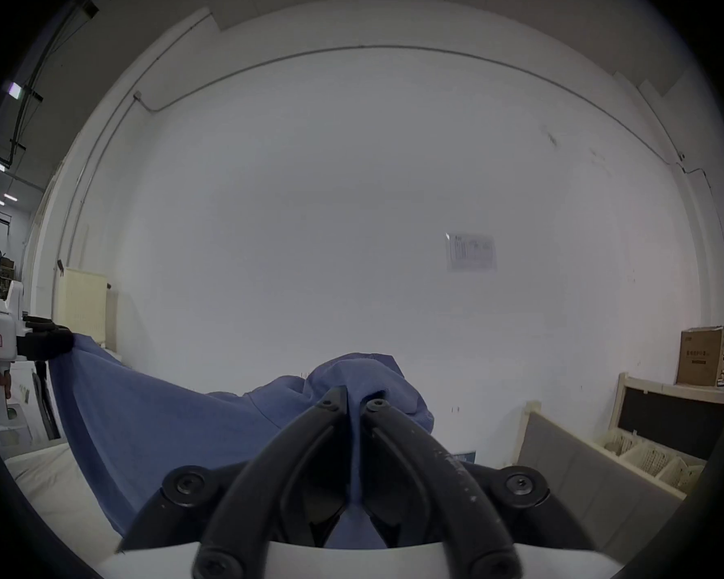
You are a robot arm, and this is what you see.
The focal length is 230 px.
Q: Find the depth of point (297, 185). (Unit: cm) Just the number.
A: 98.9
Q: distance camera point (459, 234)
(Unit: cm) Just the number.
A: 92.4
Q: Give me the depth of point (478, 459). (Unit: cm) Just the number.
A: 79.3
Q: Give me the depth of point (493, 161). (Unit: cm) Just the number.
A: 95.0
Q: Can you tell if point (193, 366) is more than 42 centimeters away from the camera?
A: yes
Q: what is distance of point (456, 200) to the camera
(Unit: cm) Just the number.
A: 94.0
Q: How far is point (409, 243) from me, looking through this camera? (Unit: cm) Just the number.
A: 93.2
